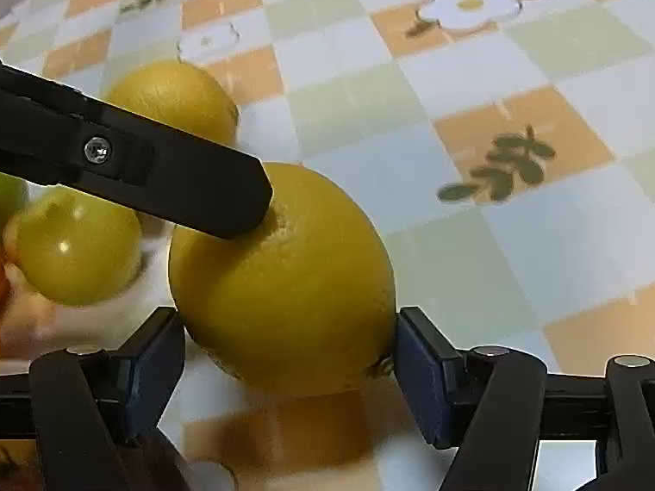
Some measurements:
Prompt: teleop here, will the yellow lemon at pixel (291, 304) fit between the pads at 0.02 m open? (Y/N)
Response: N

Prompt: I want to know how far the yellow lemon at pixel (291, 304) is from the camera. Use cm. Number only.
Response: 12.9

